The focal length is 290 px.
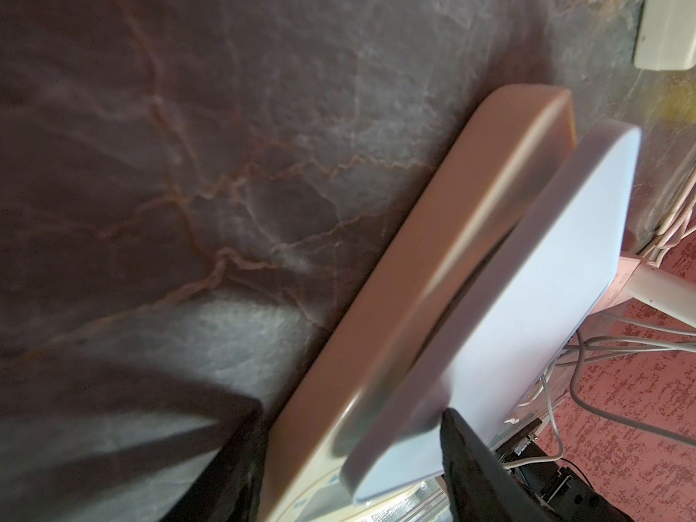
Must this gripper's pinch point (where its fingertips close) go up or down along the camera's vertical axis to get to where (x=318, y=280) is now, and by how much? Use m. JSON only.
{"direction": "up", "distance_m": 0.045}

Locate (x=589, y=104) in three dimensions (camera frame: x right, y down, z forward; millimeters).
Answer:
(105, -64, 125)

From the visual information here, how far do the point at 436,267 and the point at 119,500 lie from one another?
0.341 feet

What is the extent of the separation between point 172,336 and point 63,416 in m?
0.03

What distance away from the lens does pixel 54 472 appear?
67mm

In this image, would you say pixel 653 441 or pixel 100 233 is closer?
pixel 100 233

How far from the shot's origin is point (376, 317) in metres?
0.09

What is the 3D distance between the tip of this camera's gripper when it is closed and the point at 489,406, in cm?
6.7

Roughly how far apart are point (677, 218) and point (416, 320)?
526 millimetres

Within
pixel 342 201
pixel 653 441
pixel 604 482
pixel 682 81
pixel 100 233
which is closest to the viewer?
pixel 100 233

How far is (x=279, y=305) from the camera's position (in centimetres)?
8.0

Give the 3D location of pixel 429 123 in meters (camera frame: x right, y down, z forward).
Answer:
(0.022, -0.035, 0.080)

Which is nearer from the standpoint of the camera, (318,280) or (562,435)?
(318,280)

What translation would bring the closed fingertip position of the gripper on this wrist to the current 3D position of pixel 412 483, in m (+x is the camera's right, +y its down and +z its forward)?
(0.023, 0.030, 0.017)

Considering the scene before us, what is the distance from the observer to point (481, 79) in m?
0.08

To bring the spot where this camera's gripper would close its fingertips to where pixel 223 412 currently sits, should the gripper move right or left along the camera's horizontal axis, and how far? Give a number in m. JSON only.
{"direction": "left", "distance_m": 0.038}

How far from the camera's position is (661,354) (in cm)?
61.4

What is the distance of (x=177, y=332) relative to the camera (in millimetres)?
68

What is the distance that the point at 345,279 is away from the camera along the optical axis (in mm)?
90

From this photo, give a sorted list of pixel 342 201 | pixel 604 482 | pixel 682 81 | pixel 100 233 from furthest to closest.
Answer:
pixel 604 482
pixel 682 81
pixel 342 201
pixel 100 233

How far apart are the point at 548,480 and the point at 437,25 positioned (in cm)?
60.1

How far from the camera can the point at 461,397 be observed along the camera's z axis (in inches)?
3.83

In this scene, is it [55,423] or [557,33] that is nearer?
[55,423]

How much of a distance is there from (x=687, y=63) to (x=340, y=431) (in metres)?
0.19

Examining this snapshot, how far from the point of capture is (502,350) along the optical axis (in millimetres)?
98

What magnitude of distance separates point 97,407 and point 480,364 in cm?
10.0

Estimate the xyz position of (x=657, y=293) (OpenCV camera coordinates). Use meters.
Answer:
(0.235, 0.023, 0.217)
